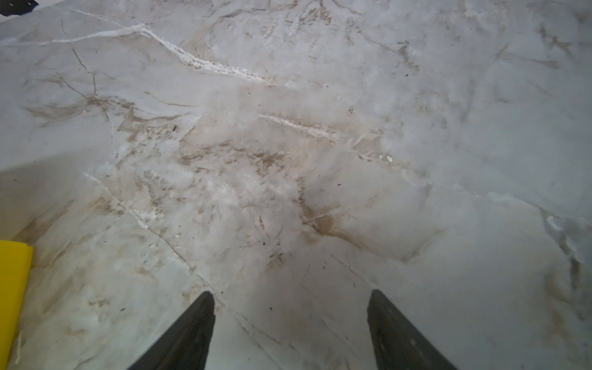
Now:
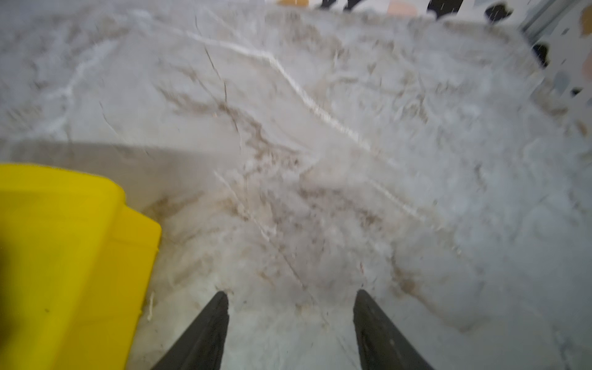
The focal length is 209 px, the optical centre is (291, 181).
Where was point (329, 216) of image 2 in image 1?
[217, 174]
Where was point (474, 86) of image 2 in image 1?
out of view
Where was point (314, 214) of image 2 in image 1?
[200, 179]
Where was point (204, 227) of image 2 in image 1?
[74, 237]
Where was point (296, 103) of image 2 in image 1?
[171, 64]
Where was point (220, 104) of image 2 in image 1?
[89, 99]
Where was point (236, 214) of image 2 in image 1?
[109, 210]
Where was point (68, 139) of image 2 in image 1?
out of view
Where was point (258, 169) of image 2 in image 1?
[132, 152]
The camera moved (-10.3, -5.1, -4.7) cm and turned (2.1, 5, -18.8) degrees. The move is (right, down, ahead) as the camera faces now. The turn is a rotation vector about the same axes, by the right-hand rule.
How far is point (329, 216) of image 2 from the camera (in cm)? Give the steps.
In image 1: (217, 174)
Lens distortion: small
Without the rotation = (217, 174) rotated by (-2.1, -5, 18.8) degrees = (202, 154)
Shift in x = 202 - 329 = -127 px
Pixels from centre = 202 - 291 = -89 px
Depth = (focal length * move right - pixels from centre * move ahead) / shift = (209 * (-10.3) - (-89) * (-4.7)) / (-127) = (-2152.7 - 418.3) / (-127) = -2571 / (-127) = 20.2 cm
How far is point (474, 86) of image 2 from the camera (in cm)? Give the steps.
In image 1: out of view, so can't triangulate
Estimated depth: about 28.5 cm
